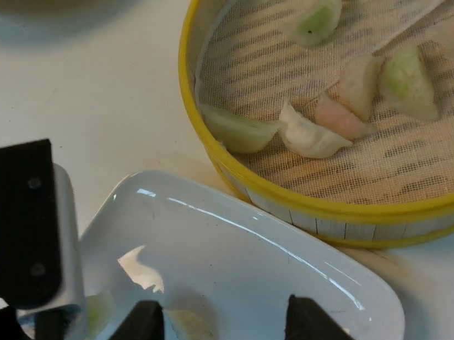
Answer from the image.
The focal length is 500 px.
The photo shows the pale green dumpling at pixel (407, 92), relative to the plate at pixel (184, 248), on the right.
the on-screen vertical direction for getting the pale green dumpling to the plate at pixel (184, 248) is down
